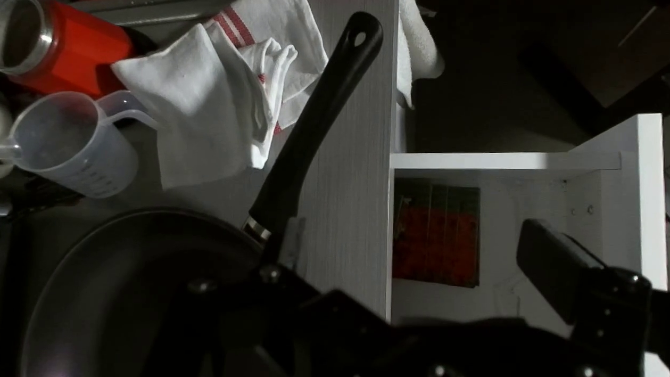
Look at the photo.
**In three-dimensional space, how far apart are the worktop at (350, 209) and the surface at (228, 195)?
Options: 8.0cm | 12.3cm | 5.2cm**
12.3cm

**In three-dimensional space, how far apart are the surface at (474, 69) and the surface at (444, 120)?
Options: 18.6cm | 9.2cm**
18.6cm

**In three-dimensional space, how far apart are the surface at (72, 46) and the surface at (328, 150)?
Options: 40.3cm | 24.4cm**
24.4cm

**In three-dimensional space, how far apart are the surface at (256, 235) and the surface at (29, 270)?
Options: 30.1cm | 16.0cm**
30.1cm

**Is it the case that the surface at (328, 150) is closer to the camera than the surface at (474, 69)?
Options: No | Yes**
Yes

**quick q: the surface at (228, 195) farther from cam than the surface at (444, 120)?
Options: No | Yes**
No

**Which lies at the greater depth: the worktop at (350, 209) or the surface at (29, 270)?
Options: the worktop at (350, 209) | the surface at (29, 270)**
the surface at (29, 270)

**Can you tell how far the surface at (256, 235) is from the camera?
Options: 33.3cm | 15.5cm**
33.3cm

